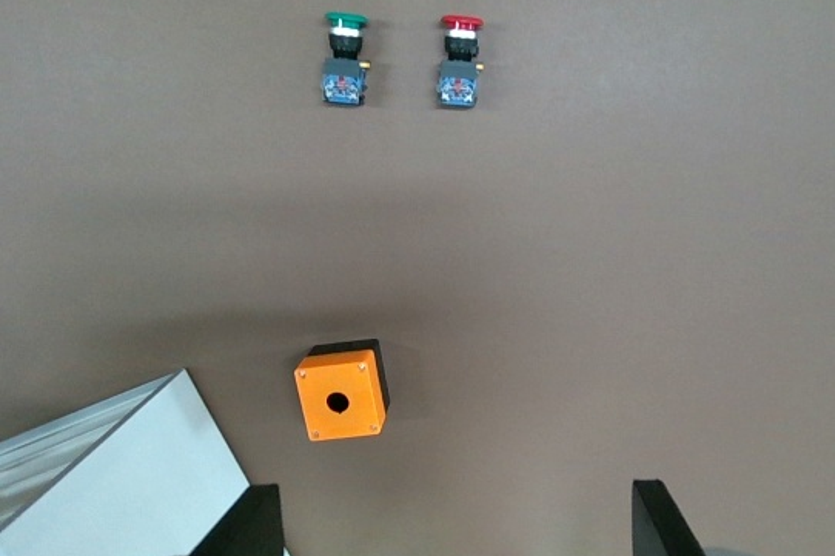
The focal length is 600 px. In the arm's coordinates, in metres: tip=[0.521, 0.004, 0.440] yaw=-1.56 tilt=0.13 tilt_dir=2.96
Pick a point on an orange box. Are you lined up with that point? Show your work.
Orange box: at (341, 379)
Where the gripper would land: (492, 224)
Error right in the image: about -0.146 m
Error up in the image: about -0.139 m
Image right, in the arm's axes = (cos(yaw), sin(yaw)) = (cos(-1.56), sin(-1.56)) = (0.011, -1.000)
Image up, in the arm's axes = (-sin(yaw), cos(yaw)) = (1.000, 0.011)
Move = error right * image right + error up * image up = -0.146 * (0.011, -1.000) + (-0.139) * (1.000, 0.011) = (-0.141, 0.144) m
Target = tip + move = (0.521, 0.004) + (-0.141, 0.144) = (0.380, 0.148) m
Length of the move = sqrt((-0.141)^2 + 0.144^2) = 0.202 m
Lined up (within 0.02 m)? 0.202 >= 0.02, so no
